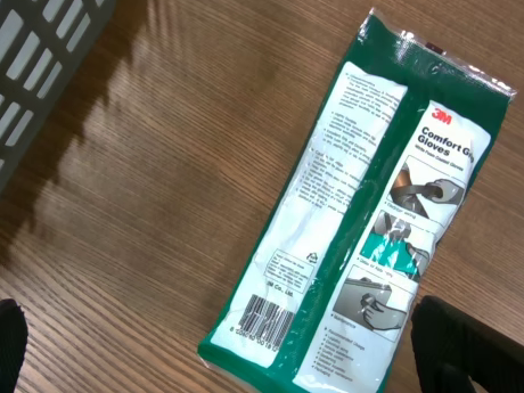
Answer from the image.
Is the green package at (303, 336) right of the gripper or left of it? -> My answer: right.
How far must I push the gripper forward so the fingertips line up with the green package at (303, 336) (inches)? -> 4.9 in or so.
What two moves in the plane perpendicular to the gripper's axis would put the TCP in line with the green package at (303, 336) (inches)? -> The gripper should go 2.4 in to the right and 5.7 in down.
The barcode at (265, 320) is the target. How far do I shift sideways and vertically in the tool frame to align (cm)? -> In the gripper's frame, pointing the fingers straight at the barcode at (265, 320) calls for a shift of 3.3 cm to the right and 13.2 cm down.
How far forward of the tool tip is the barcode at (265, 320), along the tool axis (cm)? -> Still 12.8 cm.
